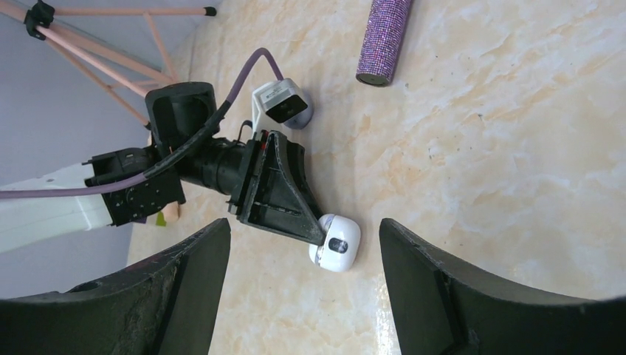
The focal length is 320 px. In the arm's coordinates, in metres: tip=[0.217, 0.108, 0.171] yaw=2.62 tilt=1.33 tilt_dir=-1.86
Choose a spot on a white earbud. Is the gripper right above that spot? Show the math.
White earbud: pixel (333, 255)
Going straight down, the gripper lands at: (444, 257)
Gap right in the image: about -0.096 m
Gap up in the image: about 0.008 m
Image right, in the arm's axes = (cos(yaw), sin(yaw)) = (cos(2.62), sin(2.62)) = (-0.867, 0.498)
Image up, in the arm's axes = (-sin(yaw), cos(yaw)) = (-0.498, -0.867)
Move = gap right * image right + gap up * image up = -0.096 * (-0.867, 0.498) + 0.008 * (-0.498, -0.867) = (0.079, -0.055) m
Goal = tip + move = (0.217, 0.108) + (0.079, -0.055) = (0.296, 0.053) m
Length of the move = sqrt(0.079^2 + (-0.055)^2) = 0.096 m
Lined up (within 0.02 m)? 0.096 >= 0.02, so no
